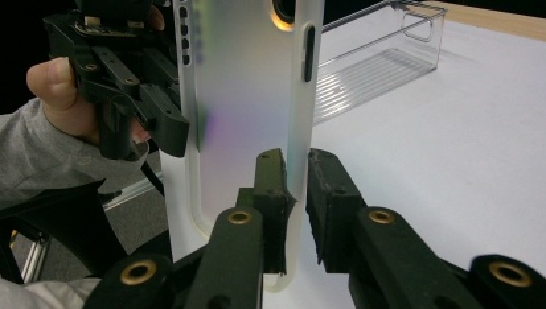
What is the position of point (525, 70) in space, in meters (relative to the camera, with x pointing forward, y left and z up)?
(0.323, -0.283, 0.094)

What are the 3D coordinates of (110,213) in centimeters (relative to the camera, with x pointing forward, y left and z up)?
(128.8, 73.7, -26.7)

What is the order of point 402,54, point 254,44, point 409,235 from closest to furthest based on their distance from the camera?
point 409,235
point 254,44
point 402,54

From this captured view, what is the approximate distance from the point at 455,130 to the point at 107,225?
530mm

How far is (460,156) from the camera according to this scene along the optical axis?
0.858ft

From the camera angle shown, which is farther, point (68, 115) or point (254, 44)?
point (68, 115)

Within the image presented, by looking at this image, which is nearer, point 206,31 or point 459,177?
point 206,31

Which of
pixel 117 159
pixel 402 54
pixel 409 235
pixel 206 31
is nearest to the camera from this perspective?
pixel 409 235

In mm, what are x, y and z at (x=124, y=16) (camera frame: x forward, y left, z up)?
(233, 121, 113)

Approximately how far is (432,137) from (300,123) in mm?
240

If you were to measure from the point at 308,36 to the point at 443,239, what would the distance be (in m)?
0.196

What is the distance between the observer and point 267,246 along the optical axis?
0.080 m

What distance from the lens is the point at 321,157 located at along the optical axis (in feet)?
0.336

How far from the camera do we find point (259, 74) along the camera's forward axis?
0.154 metres

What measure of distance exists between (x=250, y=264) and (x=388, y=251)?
0.029 metres

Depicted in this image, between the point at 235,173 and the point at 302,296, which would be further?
the point at 302,296

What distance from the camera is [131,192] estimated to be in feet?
4.460

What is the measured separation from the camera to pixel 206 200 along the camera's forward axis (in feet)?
0.711

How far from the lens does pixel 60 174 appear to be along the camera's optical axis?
296mm

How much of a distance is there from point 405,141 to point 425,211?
0.086 meters

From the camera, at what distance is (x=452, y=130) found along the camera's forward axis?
288 millimetres

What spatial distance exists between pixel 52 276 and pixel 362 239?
1402 millimetres

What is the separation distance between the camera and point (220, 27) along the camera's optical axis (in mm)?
170
